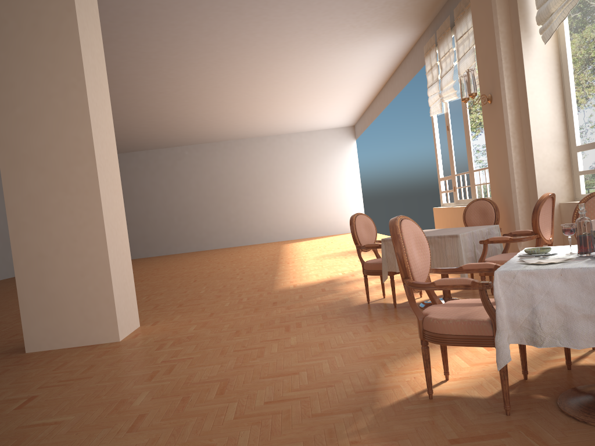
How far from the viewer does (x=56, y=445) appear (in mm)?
2577

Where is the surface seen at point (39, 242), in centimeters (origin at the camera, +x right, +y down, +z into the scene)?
(-242, 12, 484)

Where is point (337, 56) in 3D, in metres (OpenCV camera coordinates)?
(0.79, -3.44, 10.23)

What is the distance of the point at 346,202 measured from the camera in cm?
1953

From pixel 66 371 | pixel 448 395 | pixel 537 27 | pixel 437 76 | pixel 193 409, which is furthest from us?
pixel 437 76

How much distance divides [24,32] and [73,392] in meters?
3.37

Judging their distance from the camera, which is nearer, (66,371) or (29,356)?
(66,371)

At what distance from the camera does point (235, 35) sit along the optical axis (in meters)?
8.41

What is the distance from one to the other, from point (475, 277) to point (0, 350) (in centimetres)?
519

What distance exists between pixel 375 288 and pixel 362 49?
571 centimetres

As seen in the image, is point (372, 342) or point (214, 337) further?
point (214, 337)

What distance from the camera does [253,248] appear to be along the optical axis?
56.5 feet

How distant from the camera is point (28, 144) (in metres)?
4.81

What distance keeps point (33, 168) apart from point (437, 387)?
13.4 feet

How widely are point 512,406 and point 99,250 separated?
3826 millimetres

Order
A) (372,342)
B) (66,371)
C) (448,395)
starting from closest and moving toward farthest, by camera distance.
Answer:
1. (448,395)
2. (372,342)
3. (66,371)

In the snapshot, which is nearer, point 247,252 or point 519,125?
point 519,125

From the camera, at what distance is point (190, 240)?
19.5 metres

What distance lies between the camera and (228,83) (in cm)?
1134

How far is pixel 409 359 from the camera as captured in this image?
10.7ft

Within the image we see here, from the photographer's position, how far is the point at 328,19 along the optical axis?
8192 millimetres

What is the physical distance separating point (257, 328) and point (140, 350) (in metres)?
1.03

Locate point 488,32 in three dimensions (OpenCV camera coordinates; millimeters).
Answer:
(1948, -2007, 5260)
